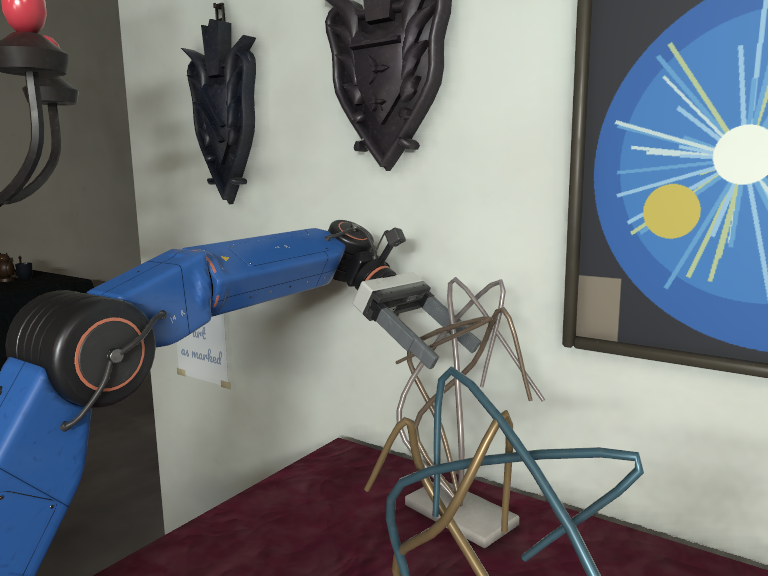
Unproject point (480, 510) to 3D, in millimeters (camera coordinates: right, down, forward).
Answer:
(153, 353, 947)

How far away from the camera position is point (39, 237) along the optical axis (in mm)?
3650

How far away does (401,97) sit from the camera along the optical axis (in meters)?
1.04

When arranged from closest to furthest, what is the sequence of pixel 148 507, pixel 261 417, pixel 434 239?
pixel 434 239, pixel 261 417, pixel 148 507

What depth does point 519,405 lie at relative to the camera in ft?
3.44

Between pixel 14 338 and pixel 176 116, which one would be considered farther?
pixel 176 116

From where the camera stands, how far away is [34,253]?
3.63 metres

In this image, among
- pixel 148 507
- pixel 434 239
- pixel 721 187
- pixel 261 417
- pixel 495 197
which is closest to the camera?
pixel 721 187

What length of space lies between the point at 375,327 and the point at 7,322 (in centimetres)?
240.8

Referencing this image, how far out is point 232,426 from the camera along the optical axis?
1527 mm

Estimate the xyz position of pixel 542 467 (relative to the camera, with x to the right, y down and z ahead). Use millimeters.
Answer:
(276, 313, 1042)

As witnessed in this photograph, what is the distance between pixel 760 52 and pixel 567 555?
725mm

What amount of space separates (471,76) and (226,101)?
574 mm

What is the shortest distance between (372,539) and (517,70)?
76.7 cm

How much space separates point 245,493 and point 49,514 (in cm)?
45.0

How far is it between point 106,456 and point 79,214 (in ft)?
5.84

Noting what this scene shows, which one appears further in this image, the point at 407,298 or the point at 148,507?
the point at 148,507

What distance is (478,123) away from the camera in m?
1.01

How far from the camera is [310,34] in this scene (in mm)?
1184

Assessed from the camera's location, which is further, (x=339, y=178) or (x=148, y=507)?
(x=148, y=507)

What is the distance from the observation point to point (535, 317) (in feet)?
3.30

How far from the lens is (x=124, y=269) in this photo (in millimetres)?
4129

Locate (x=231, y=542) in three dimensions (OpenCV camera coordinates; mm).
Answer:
(-230, 384, 902)
